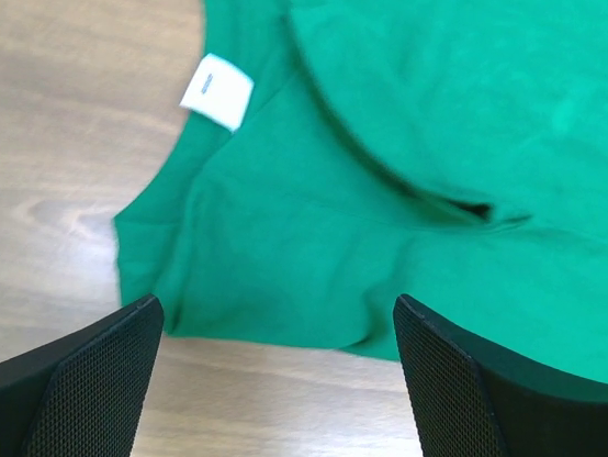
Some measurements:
Tell me the sideways distance I'd have to cover to line up with the green fabric at pixel (412, 103).
Answer:
right 0.078 m
Side offset from my fingertips to the small white neck label at pixel (218, 91)?
Answer:
left 0.033 m
how far till the fingertips are even with the green fabric at pixel (412, 103)
Answer:
about 0.154 m
